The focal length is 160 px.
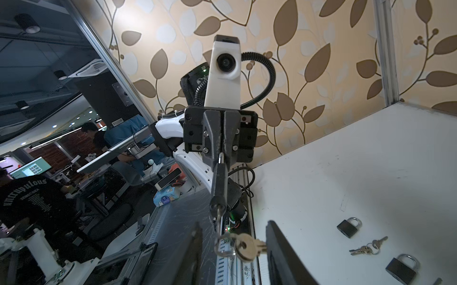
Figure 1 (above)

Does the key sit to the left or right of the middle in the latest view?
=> right
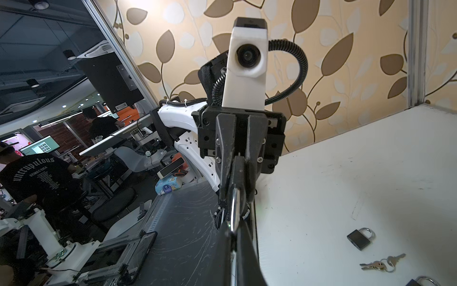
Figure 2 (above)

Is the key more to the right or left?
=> right
